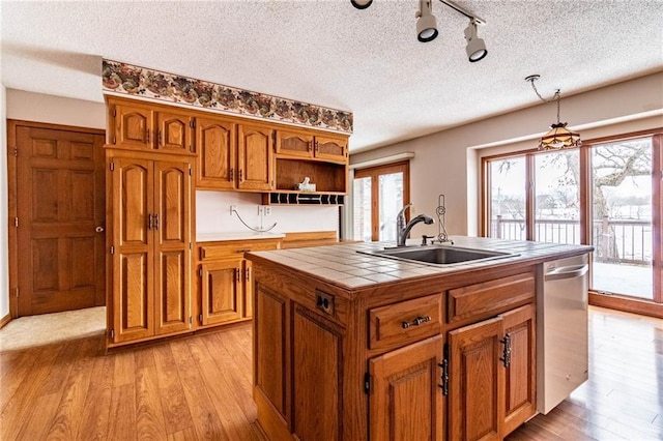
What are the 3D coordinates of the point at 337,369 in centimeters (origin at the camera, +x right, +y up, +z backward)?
(2, -52, -110)

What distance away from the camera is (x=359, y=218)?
7156 mm

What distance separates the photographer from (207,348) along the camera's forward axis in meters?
2.77

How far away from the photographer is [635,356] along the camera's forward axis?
247 cm

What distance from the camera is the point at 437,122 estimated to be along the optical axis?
15.5ft

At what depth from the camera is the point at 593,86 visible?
11.0 feet

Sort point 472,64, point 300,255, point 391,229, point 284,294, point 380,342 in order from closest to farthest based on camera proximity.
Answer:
point 380,342, point 284,294, point 300,255, point 472,64, point 391,229

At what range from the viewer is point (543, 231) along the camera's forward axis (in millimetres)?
4328

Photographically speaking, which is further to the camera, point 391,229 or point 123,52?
point 391,229

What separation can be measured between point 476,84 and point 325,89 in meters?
1.57

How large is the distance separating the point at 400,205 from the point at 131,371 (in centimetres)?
494

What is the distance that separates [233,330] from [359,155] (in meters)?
4.78

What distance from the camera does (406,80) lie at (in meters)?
3.18

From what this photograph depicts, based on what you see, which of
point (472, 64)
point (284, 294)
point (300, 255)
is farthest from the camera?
point (472, 64)

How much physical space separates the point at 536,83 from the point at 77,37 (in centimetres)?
410

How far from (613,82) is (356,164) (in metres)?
4.32

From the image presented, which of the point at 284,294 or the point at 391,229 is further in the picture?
the point at 391,229

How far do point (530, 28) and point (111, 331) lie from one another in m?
4.03

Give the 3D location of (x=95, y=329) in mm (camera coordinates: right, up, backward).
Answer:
(-2357, -1093, -3160)

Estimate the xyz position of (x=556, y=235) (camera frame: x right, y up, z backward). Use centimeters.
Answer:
(299, -20, -419)

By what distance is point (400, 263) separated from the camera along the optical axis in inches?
56.4

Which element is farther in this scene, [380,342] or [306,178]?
[306,178]

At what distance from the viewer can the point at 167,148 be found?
291 centimetres
